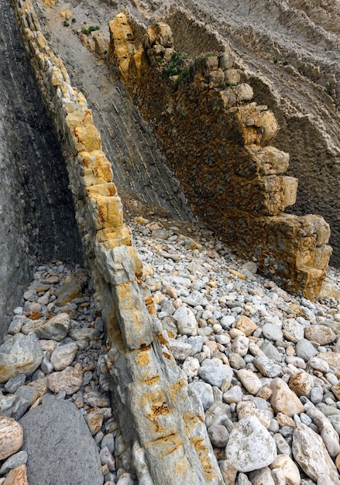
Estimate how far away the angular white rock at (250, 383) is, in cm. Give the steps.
Edge pixels: (241, 369), (257, 393)
Physical size ≈ 23.0 cm
Size in the image = √((257 - 241)² + (393 - 369)²) = 29 px
Focal length ≈ 280 px
Depth = focal length × physical size / size in the image = 280 × 23.0 / 29 = 222.1 cm
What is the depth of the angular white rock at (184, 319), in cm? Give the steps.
Edge pixels: (180, 306), (192, 336)
Physical size ≈ 29.7 cm
Size in the image = √((192 - 180)² + (336 - 306)²) = 32 px
Depth = focal length × physical size / size in the image = 280 × 29.7 / 32 = 259.9 cm
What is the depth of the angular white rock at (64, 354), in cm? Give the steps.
Edge pixels: (63, 344), (63, 369)
Physical size ≈ 20.2 cm
Size in the image = 369 - 344 = 25 px
Depth = focal length × physical size / size in the image = 280 × 20.2 / 25 = 226.2 cm
